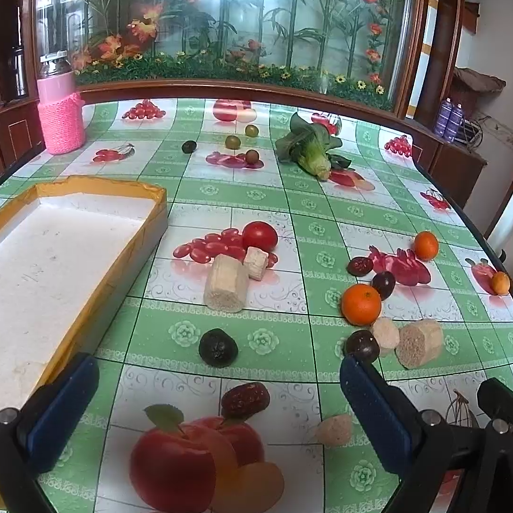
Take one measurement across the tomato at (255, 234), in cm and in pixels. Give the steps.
Real size ≈ 3.2 cm
Opposite edges: (242, 233), (277, 238)
Size in the image = √((277 − 242)² + (238 − 233)²) = 35 px
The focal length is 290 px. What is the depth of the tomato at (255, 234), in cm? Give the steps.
Distance = focal length × real size / size in the image = 290 × 3.2 / 35 = 26.5 cm
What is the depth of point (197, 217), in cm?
30.6
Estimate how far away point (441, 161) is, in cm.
104.6
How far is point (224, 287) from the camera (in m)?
0.205
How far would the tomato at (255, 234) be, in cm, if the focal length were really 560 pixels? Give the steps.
Distance = focal length × real size / size in the image = 560 × 3.2 / 35 = 51.2 cm
